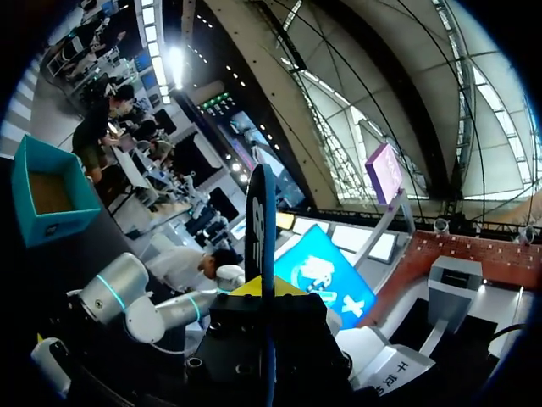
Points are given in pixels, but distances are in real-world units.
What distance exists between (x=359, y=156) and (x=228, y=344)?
551.6 cm

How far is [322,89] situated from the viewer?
13.481ft

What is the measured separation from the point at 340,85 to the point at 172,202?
4805 millimetres

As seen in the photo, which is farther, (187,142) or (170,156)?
(187,142)

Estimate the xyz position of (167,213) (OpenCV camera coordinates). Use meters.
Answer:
(-1.886, 0.101, 2.933)

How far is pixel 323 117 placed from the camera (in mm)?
4803

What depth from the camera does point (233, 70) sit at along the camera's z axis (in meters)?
4.75

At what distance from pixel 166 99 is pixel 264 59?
12.106 feet

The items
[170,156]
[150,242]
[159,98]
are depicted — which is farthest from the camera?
[159,98]

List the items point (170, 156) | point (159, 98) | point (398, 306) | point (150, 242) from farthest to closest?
point (159, 98)
point (170, 156)
point (398, 306)
point (150, 242)

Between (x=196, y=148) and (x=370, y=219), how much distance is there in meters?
5.68

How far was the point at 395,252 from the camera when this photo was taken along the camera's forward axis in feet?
7.42

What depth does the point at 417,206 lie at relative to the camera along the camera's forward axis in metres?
3.13

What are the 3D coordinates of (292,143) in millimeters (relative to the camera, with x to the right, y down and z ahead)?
(775, -2133, 5683)

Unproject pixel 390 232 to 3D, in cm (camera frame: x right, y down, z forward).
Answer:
(210.1, 43.1, 256.8)

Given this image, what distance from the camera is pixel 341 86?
3481mm

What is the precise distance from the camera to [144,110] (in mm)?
3636

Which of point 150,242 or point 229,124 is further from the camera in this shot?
point 229,124

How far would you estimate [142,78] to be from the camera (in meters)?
3.43

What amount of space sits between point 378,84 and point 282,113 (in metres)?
3.29

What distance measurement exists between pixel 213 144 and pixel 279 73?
3308 mm

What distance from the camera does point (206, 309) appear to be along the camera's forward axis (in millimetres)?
490

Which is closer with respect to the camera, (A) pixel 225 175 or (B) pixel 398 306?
(B) pixel 398 306
